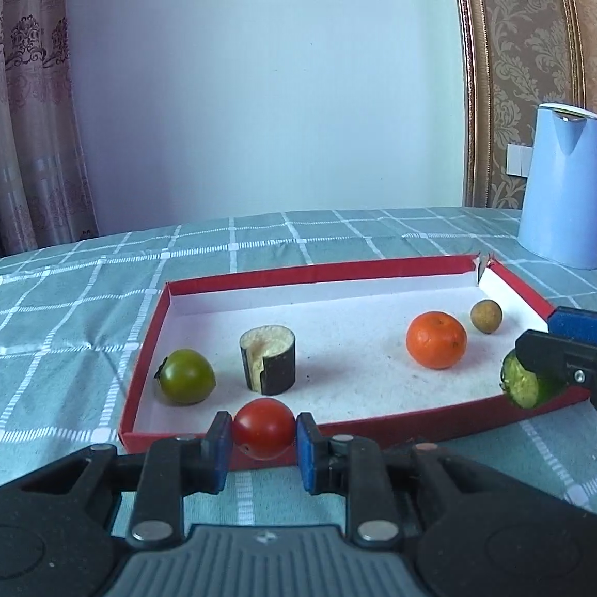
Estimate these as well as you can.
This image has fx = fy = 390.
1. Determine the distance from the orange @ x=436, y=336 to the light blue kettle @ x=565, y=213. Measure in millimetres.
382 millimetres
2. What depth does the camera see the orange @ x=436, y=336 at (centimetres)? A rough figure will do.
25 centimetres
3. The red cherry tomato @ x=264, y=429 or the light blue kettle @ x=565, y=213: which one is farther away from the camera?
The light blue kettle
